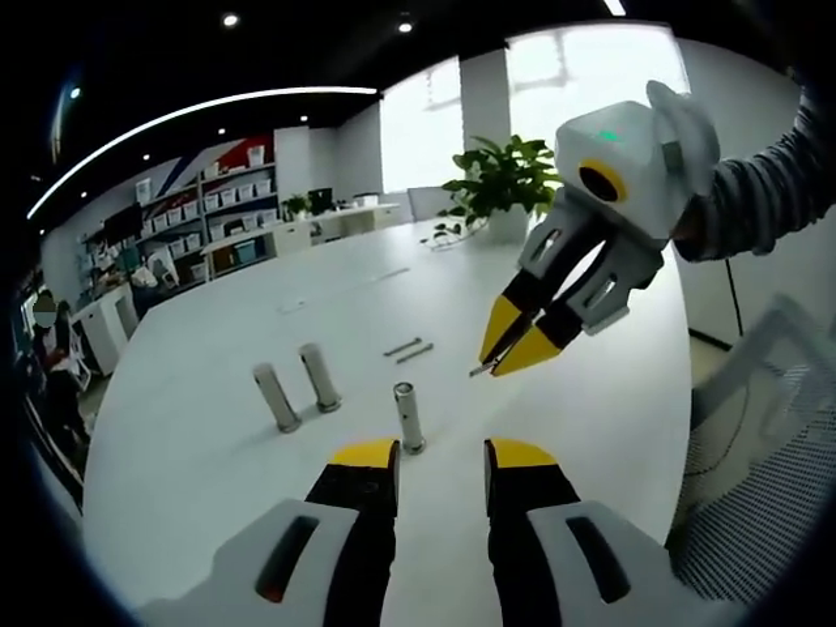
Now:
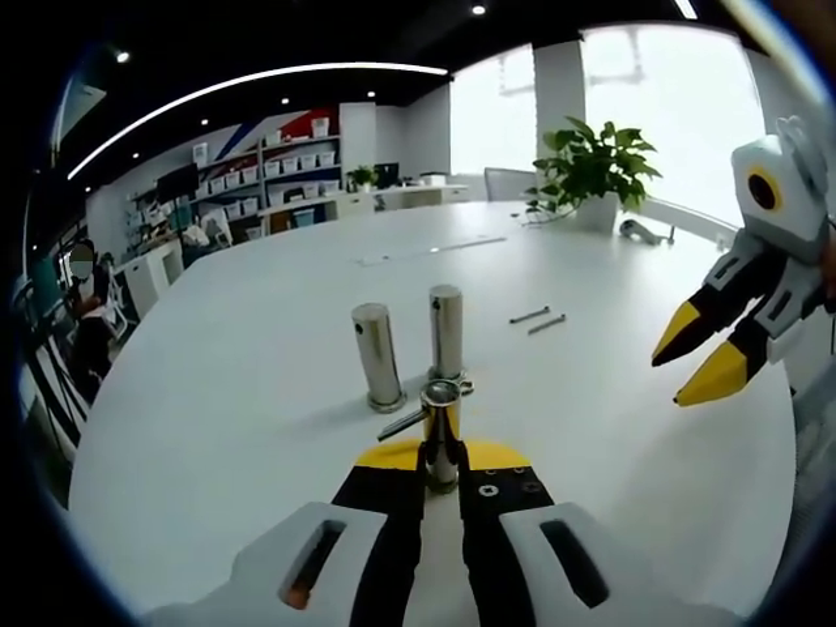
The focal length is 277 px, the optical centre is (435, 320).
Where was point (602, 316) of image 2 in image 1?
[471, 339]
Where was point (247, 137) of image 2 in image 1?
[187, 171]
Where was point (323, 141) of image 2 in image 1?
[259, 170]
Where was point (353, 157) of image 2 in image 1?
[288, 184]
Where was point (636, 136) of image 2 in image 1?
[542, 146]
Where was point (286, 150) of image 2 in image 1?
[224, 182]
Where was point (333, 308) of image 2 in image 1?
[259, 357]
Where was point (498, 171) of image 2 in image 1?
[421, 191]
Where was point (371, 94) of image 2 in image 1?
[304, 118]
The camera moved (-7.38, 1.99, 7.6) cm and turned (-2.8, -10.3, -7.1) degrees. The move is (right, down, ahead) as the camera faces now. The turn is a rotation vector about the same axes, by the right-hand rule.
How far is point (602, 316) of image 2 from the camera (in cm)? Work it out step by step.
Match in image 1: (471, 339)
Lens distortion: too large to triangulate
Depth ~ 25.7 cm
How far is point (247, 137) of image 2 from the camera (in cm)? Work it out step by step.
Match in image 1: (187, 171)
Lens distortion: too large to triangulate
Depth ~ 330.1 cm
